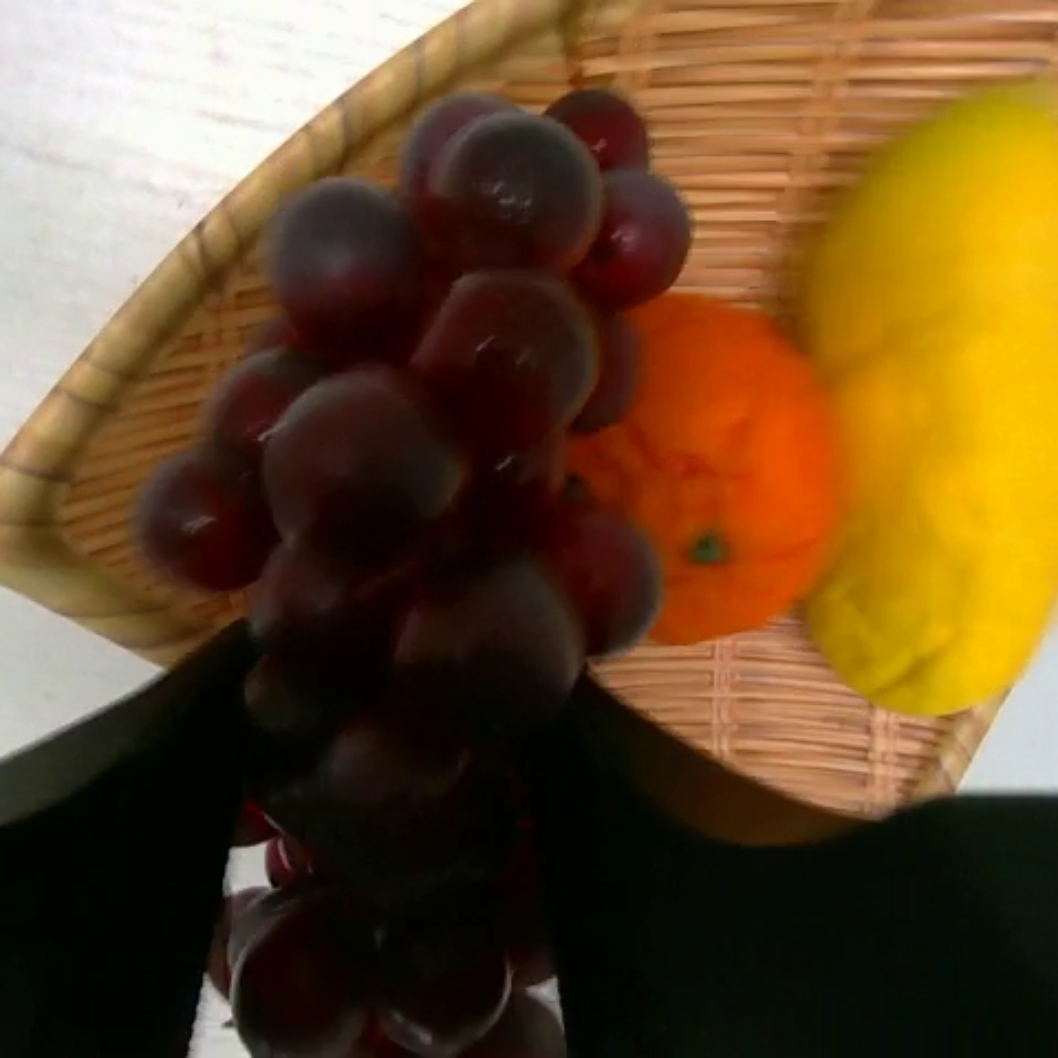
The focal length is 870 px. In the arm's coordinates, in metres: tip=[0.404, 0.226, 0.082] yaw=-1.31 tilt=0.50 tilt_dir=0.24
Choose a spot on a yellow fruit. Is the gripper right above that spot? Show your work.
Yellow fruit: pixel (935, 292)
Where the gripper would land: (387, 637)
Error right in the picture ≈ 0.094 m
Error up in the picture ≈ 0.057 m
Picture right, in the arm's axes = (cos(yaw), sin(yaw)) = (cos(-1.31), sin(-1.31)) = (0.258, -0.966)
Picture up, in the arm's axes = (-sin(yaw), cos(yaw)) = (0.966, 0.258)
Move = error right × picture right + error up × picture up = 0.094 × (0.258, -0.966) + 0.057 × (0.966, 0.258) = (0.079, -0.076) m
New position = tip + move = (0.404, 0.226) + (0.079, -0.076) = (0.483, 0.150) m
Length of the move = √(0.079² + (-0.076)²) = 0.110 m
Lined up (within 0.02 m)? 0.110 ≥ 0.02, so no
